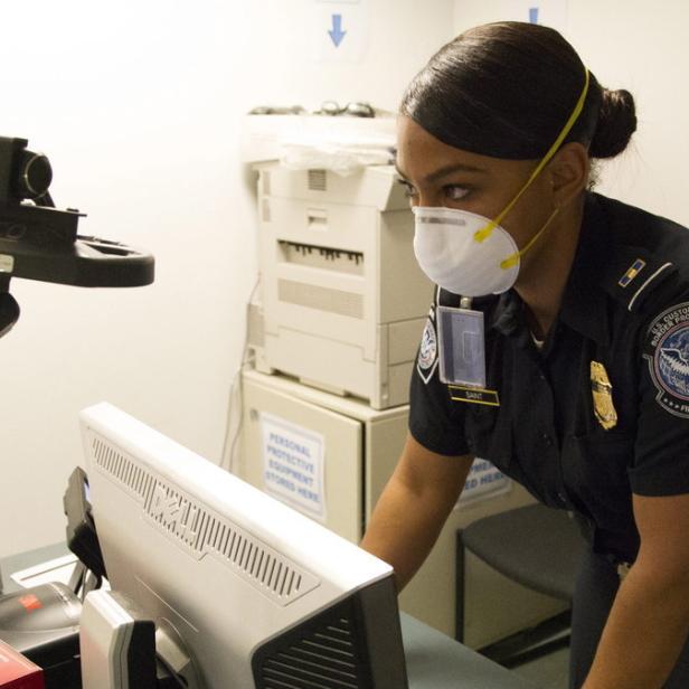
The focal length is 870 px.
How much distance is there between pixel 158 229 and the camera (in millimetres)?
2381

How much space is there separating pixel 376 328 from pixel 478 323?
91cm

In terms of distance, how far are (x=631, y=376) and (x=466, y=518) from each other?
1.45 metres

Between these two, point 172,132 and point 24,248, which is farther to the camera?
point 172,132

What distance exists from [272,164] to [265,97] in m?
0.24

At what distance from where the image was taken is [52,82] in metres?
2.14

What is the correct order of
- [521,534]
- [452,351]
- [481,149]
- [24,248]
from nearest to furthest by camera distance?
[24,248]
[481,149]
[452,351]
[521,534]

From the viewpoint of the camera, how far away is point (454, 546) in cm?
241

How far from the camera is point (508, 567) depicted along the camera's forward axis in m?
2.13

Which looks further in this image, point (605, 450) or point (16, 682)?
point (605, 450)

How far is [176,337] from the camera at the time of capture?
2.46 meters

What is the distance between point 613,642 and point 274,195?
64.1 inches

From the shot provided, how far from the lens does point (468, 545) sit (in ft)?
7.47

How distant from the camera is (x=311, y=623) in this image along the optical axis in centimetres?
60

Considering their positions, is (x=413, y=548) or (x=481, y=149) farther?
(x=413, y=548)

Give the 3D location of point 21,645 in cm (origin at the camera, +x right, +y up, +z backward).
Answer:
(-35, -32, -94)

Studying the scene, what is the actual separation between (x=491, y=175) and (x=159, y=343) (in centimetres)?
156

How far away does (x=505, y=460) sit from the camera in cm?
125

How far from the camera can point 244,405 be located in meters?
2.58

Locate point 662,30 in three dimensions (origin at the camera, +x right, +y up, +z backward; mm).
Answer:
(834, 823, -2291)

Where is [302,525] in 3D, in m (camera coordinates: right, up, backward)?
(-0.03, -0.14, -0.66)

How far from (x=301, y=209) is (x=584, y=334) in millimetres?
1303

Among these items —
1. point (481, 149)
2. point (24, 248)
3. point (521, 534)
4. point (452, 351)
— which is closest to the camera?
point (24, 248)
